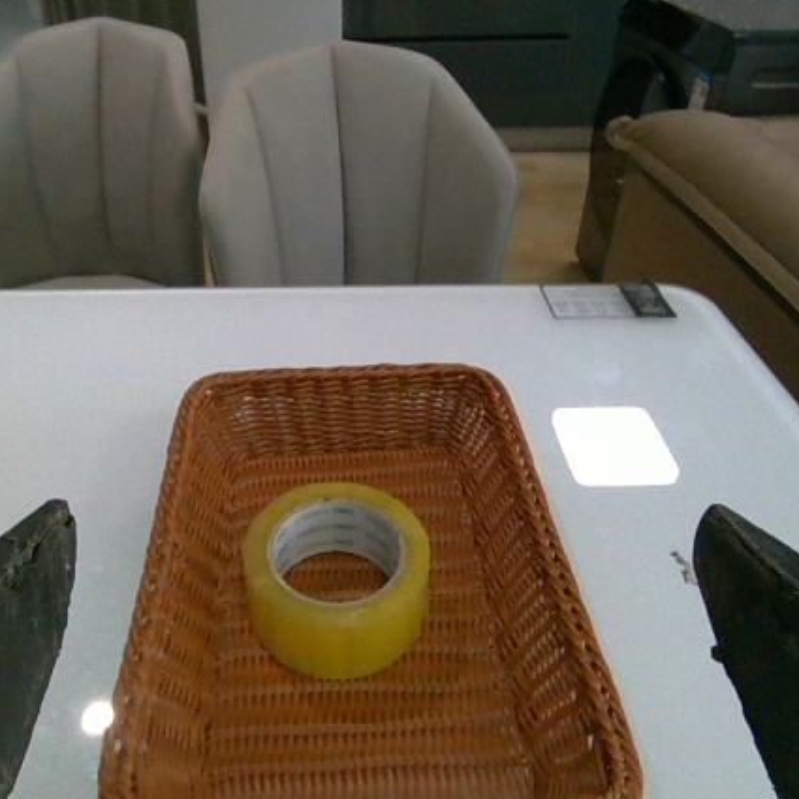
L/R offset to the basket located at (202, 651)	Left: 3 inches
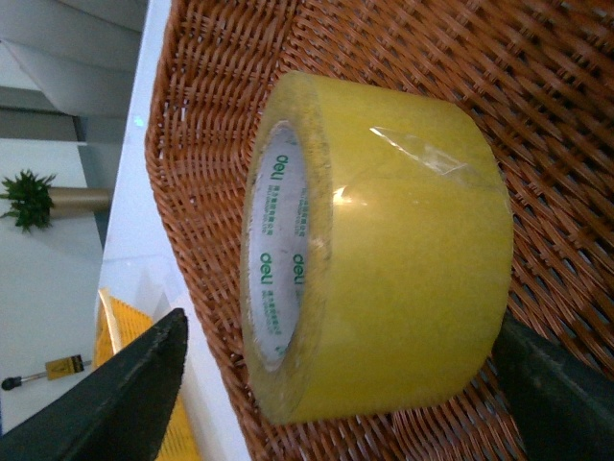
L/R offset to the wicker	Right: 2 inches
